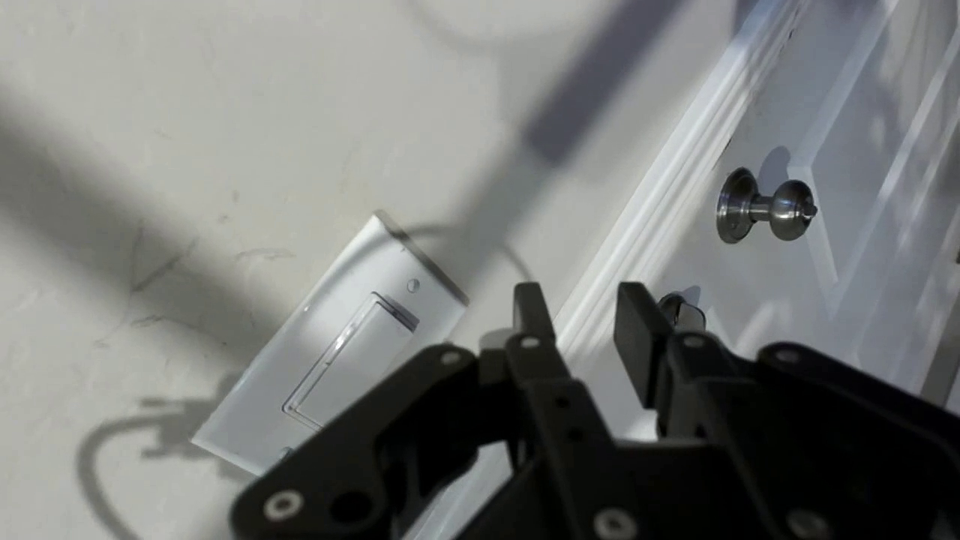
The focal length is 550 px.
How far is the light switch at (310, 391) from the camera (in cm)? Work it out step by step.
Physical size ≈ 13.0 cm
Edge pixels: (244, 470), (426, 256)
Size in pixels = √((426 − 244)² + (470 − 256)²) = 281 px
Depth = focal length × physical size / size in pixels = 550 × 13.0 / 281 = 25.4 cm
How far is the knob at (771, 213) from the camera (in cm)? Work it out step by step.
Physical size ≈ 8.0 cm
Edge pixels: (718, 201), (810, 222)
Size in pixels = √((810 − 718)² + (222 − 201)²) = 94 px
Depth = focal length × physical size / size in pixels = 550 × 8.0 / 94 = 46.8 cm
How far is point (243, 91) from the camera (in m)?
0.218
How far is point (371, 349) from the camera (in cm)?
27.1
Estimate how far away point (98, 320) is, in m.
0.201
